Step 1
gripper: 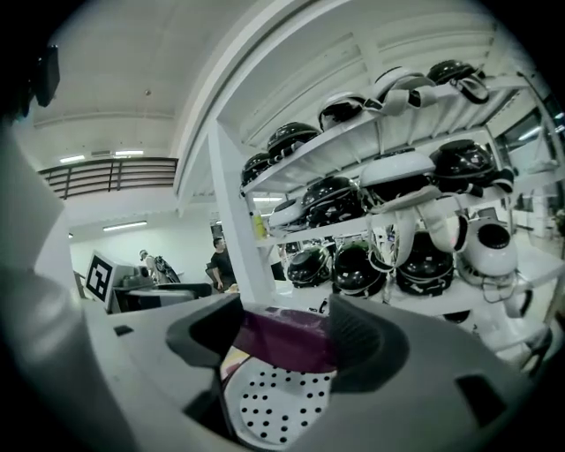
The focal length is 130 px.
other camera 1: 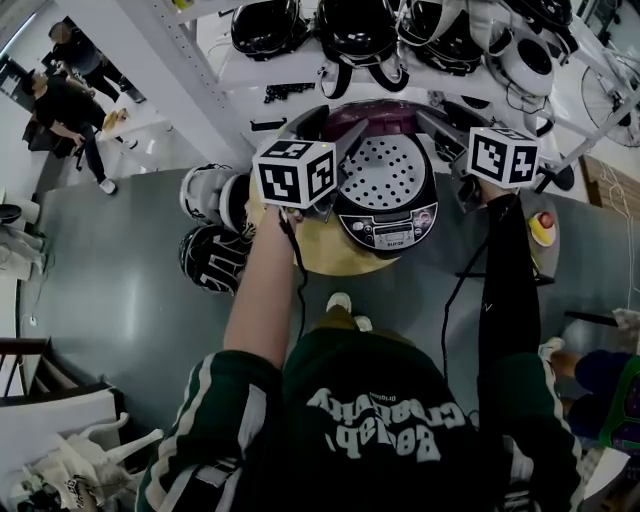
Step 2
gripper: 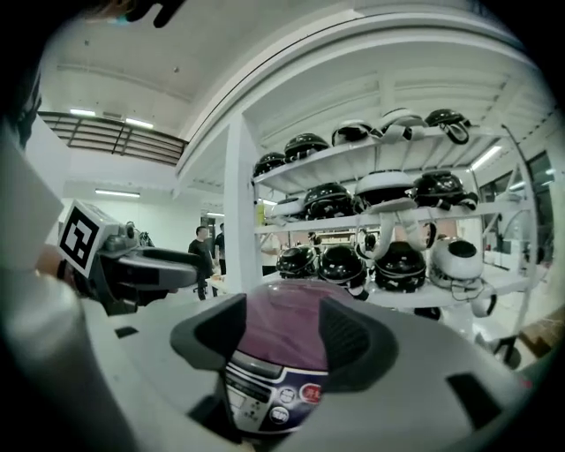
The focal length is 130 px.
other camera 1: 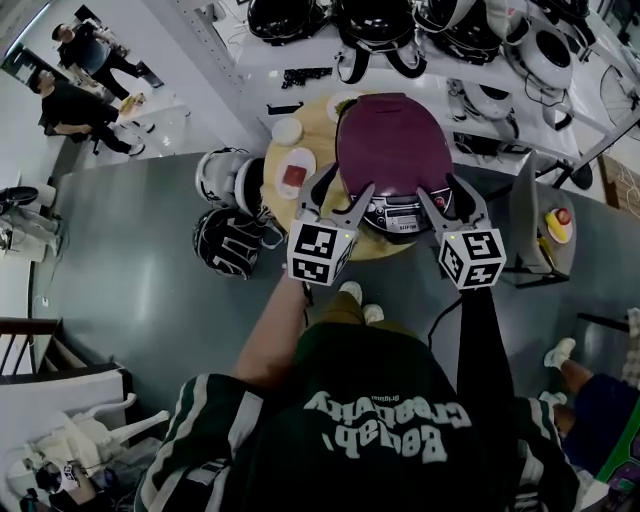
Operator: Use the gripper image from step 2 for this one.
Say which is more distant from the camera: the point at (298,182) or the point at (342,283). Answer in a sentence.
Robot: The point at (298,182) is further away.
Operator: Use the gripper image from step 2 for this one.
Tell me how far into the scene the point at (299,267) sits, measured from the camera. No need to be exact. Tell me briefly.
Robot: About 1.0 meters from the camera.
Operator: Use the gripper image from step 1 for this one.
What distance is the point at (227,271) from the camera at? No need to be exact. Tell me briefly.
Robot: Around 2.5 meters.
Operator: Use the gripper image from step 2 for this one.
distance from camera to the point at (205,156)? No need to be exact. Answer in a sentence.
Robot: It's roughly 1.7 meters from the lens.
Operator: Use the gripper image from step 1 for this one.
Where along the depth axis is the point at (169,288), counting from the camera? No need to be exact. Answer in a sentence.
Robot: It's roughly 0.2 meters from the lens.
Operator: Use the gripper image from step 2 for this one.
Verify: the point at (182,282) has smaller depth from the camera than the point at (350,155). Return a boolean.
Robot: True
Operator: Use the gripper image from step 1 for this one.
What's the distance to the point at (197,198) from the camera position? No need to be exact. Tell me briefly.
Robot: Maybe 2.9 meters.
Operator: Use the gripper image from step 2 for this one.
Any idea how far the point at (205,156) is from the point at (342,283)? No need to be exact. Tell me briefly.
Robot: Estimated: 2.3 meters.
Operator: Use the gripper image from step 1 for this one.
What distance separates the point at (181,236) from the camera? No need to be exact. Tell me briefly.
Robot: Roughly 3.5 meters.
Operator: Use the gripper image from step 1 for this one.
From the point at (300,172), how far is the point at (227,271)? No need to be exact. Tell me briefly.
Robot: Estimated: 2.4 meters.
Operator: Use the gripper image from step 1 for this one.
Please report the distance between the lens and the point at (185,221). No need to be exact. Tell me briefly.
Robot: 3.7 meters or so.
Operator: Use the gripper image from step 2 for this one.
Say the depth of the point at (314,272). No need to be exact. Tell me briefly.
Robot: Depth: 1.1 meters.
